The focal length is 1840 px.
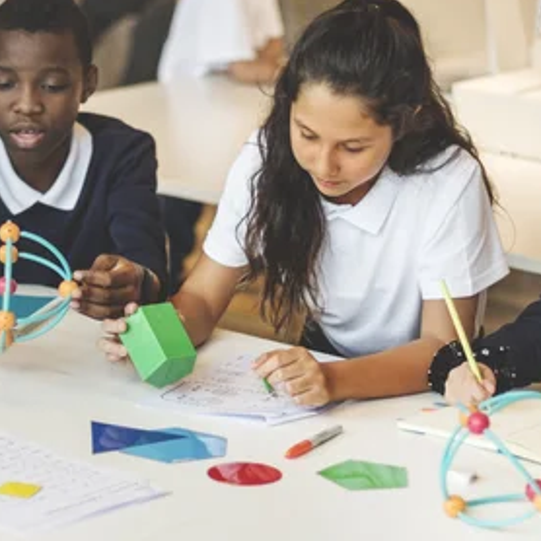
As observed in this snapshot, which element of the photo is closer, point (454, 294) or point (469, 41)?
point (454, 294)

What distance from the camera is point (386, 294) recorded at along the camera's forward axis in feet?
7.86

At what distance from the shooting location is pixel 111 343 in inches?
85.7

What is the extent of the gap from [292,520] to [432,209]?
2.14ft

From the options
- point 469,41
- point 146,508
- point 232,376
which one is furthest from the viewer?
point 469,41

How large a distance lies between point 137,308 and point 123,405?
5.2 inches

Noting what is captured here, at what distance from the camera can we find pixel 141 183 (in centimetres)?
256

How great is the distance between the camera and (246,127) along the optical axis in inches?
136

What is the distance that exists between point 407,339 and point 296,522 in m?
0.67

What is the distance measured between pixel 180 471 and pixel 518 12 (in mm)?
1999

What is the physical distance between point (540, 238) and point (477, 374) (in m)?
0.79

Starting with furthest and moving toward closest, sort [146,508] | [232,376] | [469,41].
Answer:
[469,41] > [232,376] > [146,508]

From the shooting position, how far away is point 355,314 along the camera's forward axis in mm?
2439

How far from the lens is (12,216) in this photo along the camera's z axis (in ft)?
8.30

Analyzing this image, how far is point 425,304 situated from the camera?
2331 mm

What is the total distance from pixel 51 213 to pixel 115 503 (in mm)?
814

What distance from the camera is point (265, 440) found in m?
1.99

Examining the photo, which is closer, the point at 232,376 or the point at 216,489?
the point at 216,489

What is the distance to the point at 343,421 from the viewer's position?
2.06 meters

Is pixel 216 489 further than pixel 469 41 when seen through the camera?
No

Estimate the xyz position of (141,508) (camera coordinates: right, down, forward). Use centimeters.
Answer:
(-13, 23, 179)

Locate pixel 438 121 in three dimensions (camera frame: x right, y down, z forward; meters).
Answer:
(0.21, -0.19, 2.34)

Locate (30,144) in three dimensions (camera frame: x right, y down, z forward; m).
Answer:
(-0.32, -0.17, 2.48)
